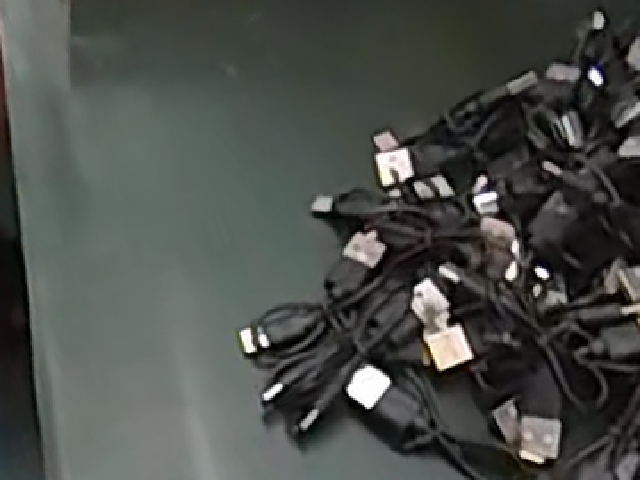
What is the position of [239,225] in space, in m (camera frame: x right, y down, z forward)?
(-0.029, -0.005, 0.458)

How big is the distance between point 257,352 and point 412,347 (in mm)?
51

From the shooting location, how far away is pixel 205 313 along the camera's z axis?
16.90 inches

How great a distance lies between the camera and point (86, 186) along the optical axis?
46.6 centimetres

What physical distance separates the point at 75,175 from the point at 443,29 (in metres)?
0.168

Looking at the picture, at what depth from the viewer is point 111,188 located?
1.530 feet

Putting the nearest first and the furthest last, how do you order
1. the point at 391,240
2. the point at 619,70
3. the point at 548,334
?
the point at 548,334 → the point at 391,240 → the point at 619,70

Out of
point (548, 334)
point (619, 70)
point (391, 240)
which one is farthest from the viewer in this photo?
point (619, 70)

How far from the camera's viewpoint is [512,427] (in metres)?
0.404

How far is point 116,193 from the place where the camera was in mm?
464

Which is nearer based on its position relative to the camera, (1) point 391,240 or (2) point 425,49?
(1) point 391,240

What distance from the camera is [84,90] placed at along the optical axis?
1.647 feet

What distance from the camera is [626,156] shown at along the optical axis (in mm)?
430

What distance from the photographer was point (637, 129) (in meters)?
0.433

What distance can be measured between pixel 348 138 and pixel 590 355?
135mm

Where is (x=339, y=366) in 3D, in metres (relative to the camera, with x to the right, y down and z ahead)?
(0.006, 0.041, 0.410)

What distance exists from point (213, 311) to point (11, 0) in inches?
6.90

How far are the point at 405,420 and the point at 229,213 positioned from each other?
108mm

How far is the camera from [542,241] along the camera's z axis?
16.74 inches

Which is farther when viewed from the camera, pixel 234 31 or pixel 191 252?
pixel 234 31

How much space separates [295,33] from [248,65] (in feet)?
0.090

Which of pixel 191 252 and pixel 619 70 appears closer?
pixel 191 252

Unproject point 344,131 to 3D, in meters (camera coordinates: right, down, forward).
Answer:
(0.010, -0.042, 0.487)
